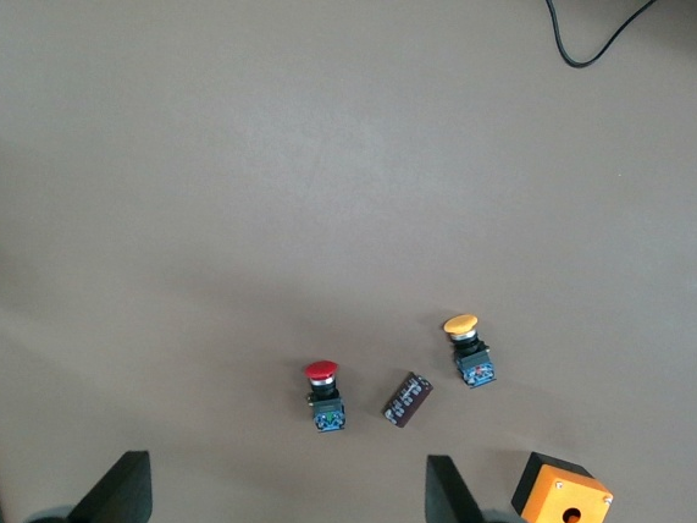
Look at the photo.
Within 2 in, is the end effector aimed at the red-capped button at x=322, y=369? No
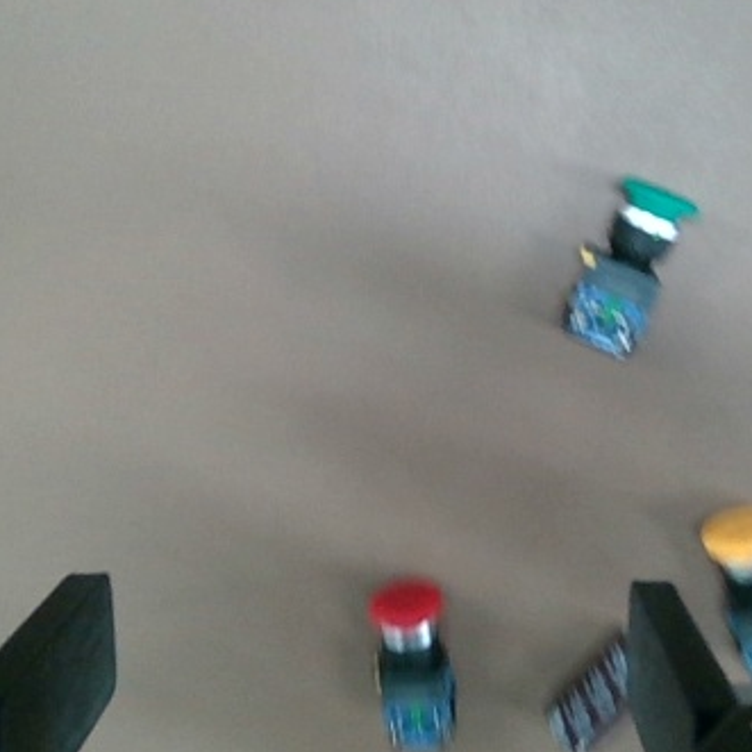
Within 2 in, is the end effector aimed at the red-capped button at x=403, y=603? No
